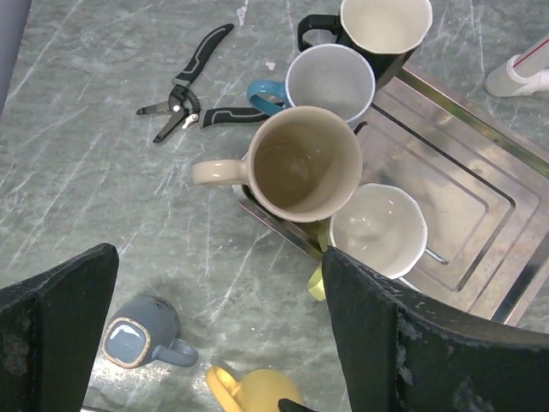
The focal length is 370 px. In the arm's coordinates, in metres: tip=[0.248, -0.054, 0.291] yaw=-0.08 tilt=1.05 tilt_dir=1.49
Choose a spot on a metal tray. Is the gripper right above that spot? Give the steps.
Metal tray: at (505, 201)
Going straight down, the gripper lands at: (228, 263)
Error right in the image ~ 0.320 m
Error up in the image ~ 0.073 m
Image right, in the arm's axes = (cos(yaw), sin(yaw)) = (cos(-0.08), sin(-0.08)) = (0.997, -0.080)
Image up, in the arm's axes = (-sin(yaw), cos(yaw)) = (0.080, 0.997)
Move = error right * image right + error up * image up = 0.320 * (0.997, -0.080) + 0.073 * (0.080, 0.997) = (0.325, 0.047) m
New position = tip + move = (0.248, -0.054) + (0.325, 0.047) = (0.573, -0.007) m
Distance to move = sqrt(0.325**2 + 0.047**2) = 0.328 m
Lined up (within 0.02 m)? 0.328 >= 0.02, so no
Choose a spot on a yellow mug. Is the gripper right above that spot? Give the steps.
Yellow mug: at (250, 395)
Going straight down, the gripper lands at: (228, 263)
Error right in the image ~ 0.024 m
Error up in the image ~ -0.125 m
Image right, in the arm's axes = (cos(yaw), sin(yaw)) = (cos(-0.08), sin(-0.08)) = (0.997, -0.080)
Image up, in the arm's axes = (-sin(yaw), cos(yaw)) = (0.080, 0.997)
Move = error right * image right + error up * image up = 0.024 * (0.997, -0.080) + (-0.125) * (0.080, 0.997) = (0.014, -0.127) m
New position = tip + move = (0.248, -0.054) + (0.014, -0.127) = (0.262, -0.181) m
Distance to move = sqrt(0.014**2 + (-0.127)**2) = 0.128 m
Lined up (within 0.02 m)? 0.128 >= 0.02, so no
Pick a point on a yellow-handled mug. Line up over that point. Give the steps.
Yellow-handled mug: at (377, 229)
Going straight down, the gripper lands at: (228, 263)
Error right in the image ~ 0.158 m
Error up in the image ~ 0.036 m
Image right, in the arm's axes = (cos(yaw), sin(yaw)) = (cos(-0.08), sin(-0.08)) = (0.997, -0.080)
Image up, in the arm's axes = (-sin(yaw), cos(yaw)) = (0.080, 0.997)
Move = error right * image right + error up * image up = 0.158 * (0.997, -0.080) + 0.036 * (0.080, 0.997) = (0.160, 0.023) m
New position = tip + move = (0.248, -0.054) + (0.160, 0.023) = (0.408, -0.031) m
Distance to move = sqrt(0.160**2 + 0.023**2) = 0.162 m
Lined up already (within 0.02 m)? 0.162 >= 0.02, so no
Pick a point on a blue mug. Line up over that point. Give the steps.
Blue mug: at (328, 83)
Going straight down, the gripper lands at: (228, 263)
Error right in the image ~ 0.098 m
Error up in the image ~ 0.173 m
Image right, in the arm's axes = (cos(yaw), sin(yaw)) = (cos(-0.08), sin(-0.08)) = (0.997, -0.080)
Image up, in the arm's axes = (-sin(yaw), cos(yaw)) = (0.080, 0.997)
Move = error right * image right + error up * image up = 0.098 * (0.997, -0.080) + 0.173 * (0.080, 0.997) = (0.112, 0.165) m
New position = tip + move = (0.248, -0.054) + (0.112, 0.165) = (0.360, 0.111) m
Distance to move = sqrt(0.112**2 + 0.165**2) = 0.199 m
Lined up already (within 0.02 m)? 0.199 >= 0.02, so no
